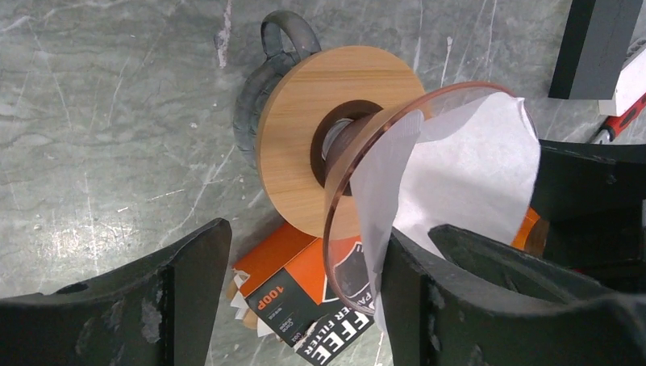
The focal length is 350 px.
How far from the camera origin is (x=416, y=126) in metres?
0.11

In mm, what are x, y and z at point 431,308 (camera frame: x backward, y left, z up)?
(-78, -24, -28)

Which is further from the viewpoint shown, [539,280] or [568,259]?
[568,259]

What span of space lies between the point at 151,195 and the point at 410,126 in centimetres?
23.0

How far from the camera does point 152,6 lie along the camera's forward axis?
0.23 metres

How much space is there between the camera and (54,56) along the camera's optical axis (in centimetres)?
21.9

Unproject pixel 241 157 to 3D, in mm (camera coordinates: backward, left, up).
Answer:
(-295, 69, 22)

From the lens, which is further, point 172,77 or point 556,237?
point 172,77

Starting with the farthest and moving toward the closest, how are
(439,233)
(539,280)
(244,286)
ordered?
(244,286) > (439,233) > (539,280)

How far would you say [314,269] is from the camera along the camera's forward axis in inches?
11.62

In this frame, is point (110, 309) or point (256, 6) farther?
point (256, 6)

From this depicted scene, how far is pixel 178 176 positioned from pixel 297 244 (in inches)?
4.40

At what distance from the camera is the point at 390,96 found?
0.703 ft

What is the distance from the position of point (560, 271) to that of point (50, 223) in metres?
0.31

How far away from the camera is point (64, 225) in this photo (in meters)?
0.25

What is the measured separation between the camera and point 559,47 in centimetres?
43.2

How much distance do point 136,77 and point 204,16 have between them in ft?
0.22

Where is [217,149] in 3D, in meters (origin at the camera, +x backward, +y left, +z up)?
(-0.284, 0.087, 0.027)

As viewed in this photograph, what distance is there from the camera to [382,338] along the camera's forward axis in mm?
452

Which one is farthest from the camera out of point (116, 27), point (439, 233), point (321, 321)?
point (321, 321)

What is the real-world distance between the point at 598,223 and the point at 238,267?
0.870 feet

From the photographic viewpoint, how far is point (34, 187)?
235 mm
